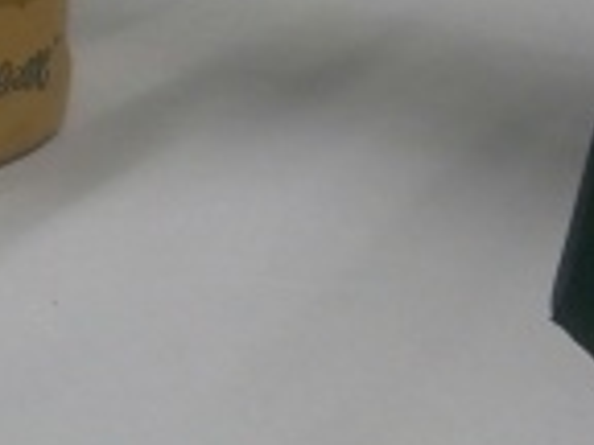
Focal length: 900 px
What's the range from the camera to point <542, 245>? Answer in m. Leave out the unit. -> 0.300
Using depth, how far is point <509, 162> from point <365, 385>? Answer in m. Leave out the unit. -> 0.145
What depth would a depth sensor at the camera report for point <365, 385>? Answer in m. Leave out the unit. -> 0.227
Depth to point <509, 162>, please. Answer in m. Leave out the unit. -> 0.345
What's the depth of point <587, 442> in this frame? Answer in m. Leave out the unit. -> 0.226
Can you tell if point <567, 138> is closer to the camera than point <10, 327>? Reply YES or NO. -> NO.
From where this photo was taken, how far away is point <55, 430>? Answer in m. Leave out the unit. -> 0.192
